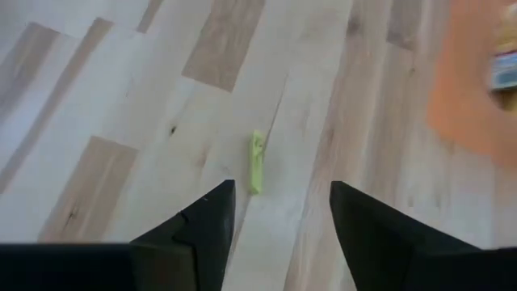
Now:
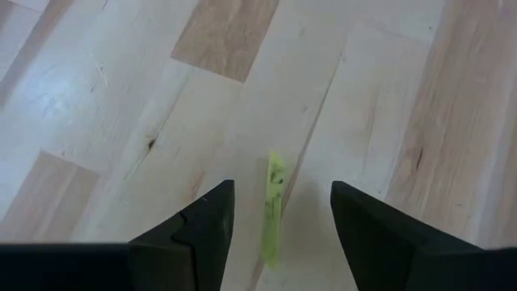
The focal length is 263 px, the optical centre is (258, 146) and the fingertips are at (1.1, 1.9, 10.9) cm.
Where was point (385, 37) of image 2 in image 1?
[312, 67]
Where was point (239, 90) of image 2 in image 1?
[228, 96]
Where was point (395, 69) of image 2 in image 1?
[318, 85]
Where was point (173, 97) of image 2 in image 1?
[185, 100]
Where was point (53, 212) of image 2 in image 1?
[105, 177]
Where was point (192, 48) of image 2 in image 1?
[196, 70]
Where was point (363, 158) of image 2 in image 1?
[302, 136]
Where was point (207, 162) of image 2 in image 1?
[211, 139]
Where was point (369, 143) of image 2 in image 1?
[305, 127]
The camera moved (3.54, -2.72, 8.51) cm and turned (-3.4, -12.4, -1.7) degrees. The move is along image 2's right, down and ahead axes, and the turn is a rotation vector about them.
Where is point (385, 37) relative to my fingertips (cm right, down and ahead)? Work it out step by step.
Same point in image 1: (312, 67)
Lens distortion: small, but the point shifts too little to triangulate reliably
Depth by eye: about 14.4 cm
Right of the camera = (x - centre x) * depth / focal length = (385 - 258) * 14.4 / 263 = 7.0 cm
Down from the camera = (y - centre y) * depth / focal length = (37 - 146) * 14.4 / 263 = -6.0 cm
From the fingertips = (right, down, depth) - fingertips = (7.0, -6.0, 14.4) - (1.1, 1.9, 10.9) = (5.9, -7.9, 3.5) cm
Is that point where the fingertips would close? no
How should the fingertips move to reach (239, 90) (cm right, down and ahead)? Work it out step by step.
Same point in image 1: (228, 96)
Lens distortion: small
With the camera's turn undone = (228, 96) rotated by (3.4, 12.4, 1.7) degrees = (287, 80)
Parallax in x = 287 - 239 = 48 px
Pixels from centre = 287 - 258 = 29 px
Depth = (focal length * move right - pixels from centre * move ahead) / parallax = (263 * 3.54 - 29 * 8.51) / 48 = (931.02 - 246.79) / 48 = 684.23 / 48 = 14.3 cm
Right of the camera = (x - centre x) * depth / focal length = (239 - 258) * 14.3 / 263 = -1.0 cm
Down from the camera = (y - centre y) * depth / focal length = (90 - 146) * 14.3 / 263 = -3.0 cm
From the fingertips = (right, down, depth) - fingertips = (-1.0, -3.0, 14.3) - (1.1, 1.9, 10.9) = (-2.1, -4.9, 3.4) cm
Is that point where the fingertips would close? no
